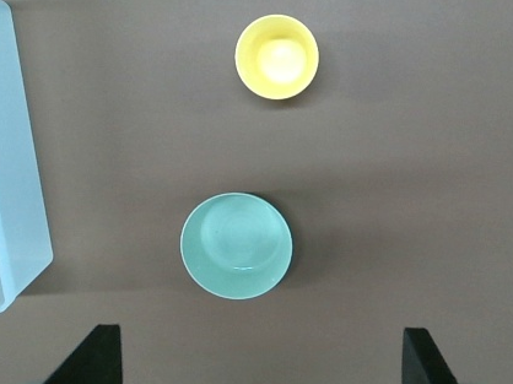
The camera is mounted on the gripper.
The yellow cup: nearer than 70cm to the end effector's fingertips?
Yes
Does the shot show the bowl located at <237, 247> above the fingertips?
Yes.
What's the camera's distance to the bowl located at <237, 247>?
The bowl located at <237, 247> sits about 55.1cm away.
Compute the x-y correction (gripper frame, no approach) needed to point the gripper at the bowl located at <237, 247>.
It's 5.7cm left and 7.8cm down in the gripper's frame.
